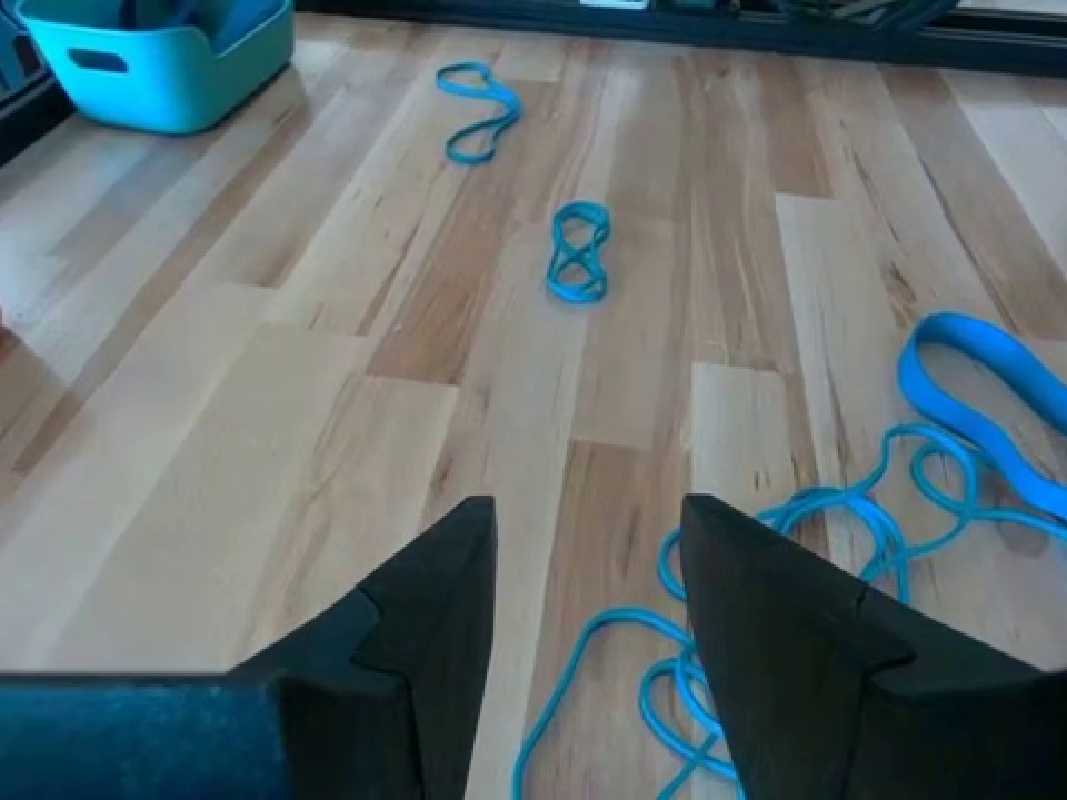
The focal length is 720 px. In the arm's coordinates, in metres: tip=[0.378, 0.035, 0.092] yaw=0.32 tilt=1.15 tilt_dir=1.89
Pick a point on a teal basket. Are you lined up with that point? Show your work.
Teal basket: at (150, 78)
Spot straight below the gripper: (567, 773)
Error right in the picture ≈ -0.211 m
Error up in the picture ≈ 0.321 m
Picture right, in the arm's axes = (cos(yaw), sin(yaw)) = (cos(0.32), sin(0.32)) = (0.949, 0.315)
Picture up, in the arm's axes = (-sin(yaw), cos(yaw)) = (-0.315, 0.949)
Move = error right · picture right + error up · picture up = -0.211 · (0.949, 0.315) + 0.321 · (-0.315, 0.949) = (-0.301, 0.238) m
Target = tip + move = (0.378, 0.035) + (-0.301, 0.238) = (0.077, 0.273) m
Distance to move = √((-0.301)² + 0.238²) = 0.384 m
Lined up (within 0.02 m)? 0.384 ≥ 0.02, so no
